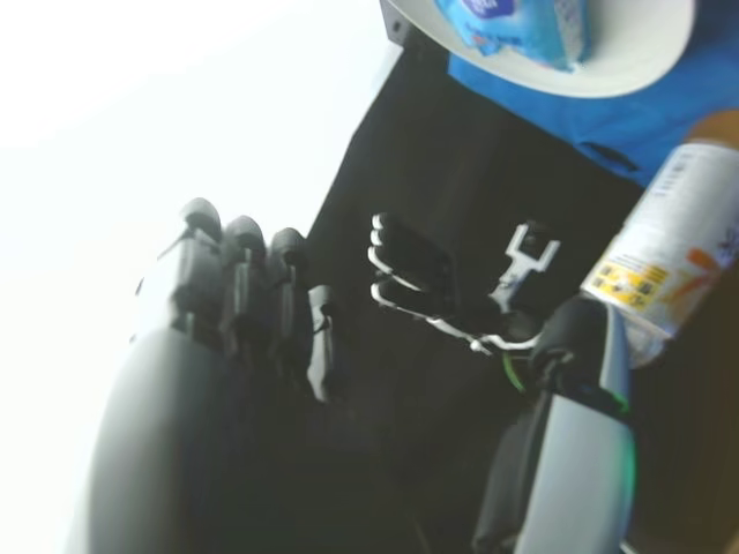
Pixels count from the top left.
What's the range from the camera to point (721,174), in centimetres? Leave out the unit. 18.4
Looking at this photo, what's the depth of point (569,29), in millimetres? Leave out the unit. 177
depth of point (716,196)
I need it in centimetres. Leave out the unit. 18.5
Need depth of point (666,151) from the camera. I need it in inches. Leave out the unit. 10.7
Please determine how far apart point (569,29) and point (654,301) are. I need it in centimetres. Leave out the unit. 13.8
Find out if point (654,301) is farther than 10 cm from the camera yes
